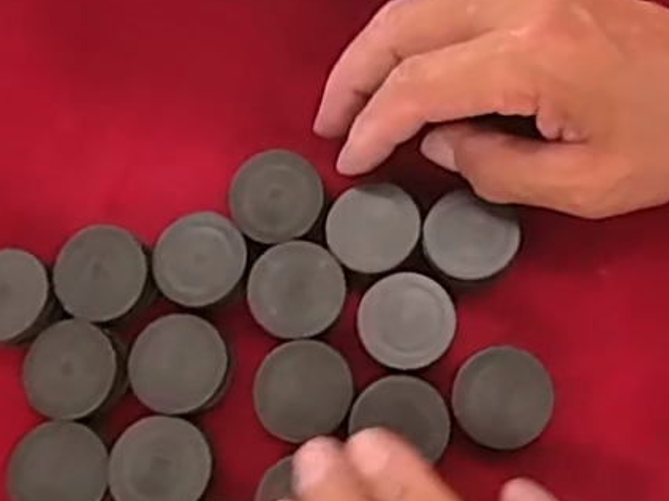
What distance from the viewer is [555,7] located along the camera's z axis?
0.869 feet

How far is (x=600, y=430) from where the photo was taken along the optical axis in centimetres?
30.4

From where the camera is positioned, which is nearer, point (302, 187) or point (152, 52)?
point (302, 187)

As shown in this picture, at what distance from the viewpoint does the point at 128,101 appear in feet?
1.182

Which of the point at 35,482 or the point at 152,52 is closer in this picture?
the point at 35,482

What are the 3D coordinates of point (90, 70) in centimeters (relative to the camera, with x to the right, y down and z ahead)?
(-9.2, -7.0, 36.5)

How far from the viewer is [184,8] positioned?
0.363 meters

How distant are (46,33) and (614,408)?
257 mm

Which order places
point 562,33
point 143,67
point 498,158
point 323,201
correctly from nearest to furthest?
point 562,33, point 498,158, point 323,201, point 143,67

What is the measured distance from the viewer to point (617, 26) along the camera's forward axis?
0.865 ft

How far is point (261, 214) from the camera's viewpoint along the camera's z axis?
32.7cm

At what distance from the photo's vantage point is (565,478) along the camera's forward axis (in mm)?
302

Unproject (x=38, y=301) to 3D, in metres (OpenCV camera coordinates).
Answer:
(-0.101, 0.017, 0.338)

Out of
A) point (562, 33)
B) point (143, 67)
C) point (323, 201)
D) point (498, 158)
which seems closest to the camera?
point (562, 33)

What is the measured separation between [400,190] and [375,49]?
0.051 meters

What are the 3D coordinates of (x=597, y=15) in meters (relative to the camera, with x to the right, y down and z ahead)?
(0.079, -0.071, 0.264)

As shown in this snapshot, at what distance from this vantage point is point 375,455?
0.920 feet

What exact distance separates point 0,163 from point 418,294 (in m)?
0.168

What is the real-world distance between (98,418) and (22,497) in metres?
0.033

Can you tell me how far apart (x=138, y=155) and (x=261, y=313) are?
8.4 cm

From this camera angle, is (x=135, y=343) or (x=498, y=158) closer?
(x=498, y=158)

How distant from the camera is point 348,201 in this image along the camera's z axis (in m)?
0.324

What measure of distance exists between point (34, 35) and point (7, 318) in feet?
0.369
